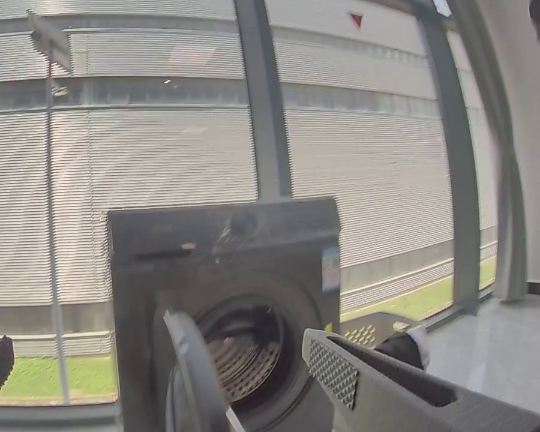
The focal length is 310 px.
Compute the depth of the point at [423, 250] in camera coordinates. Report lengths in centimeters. It's about 193.7 centimeters away.
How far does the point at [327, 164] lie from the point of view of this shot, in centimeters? Looks like 154.4 centimeters.
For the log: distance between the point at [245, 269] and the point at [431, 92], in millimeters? The distance is about 1994 millimeters.
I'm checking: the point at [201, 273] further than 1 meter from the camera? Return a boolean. False
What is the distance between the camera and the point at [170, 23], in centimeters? That's 116.6 centimeters.
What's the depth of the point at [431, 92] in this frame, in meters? The camera is 2.043 meters from the point at [431, 92].
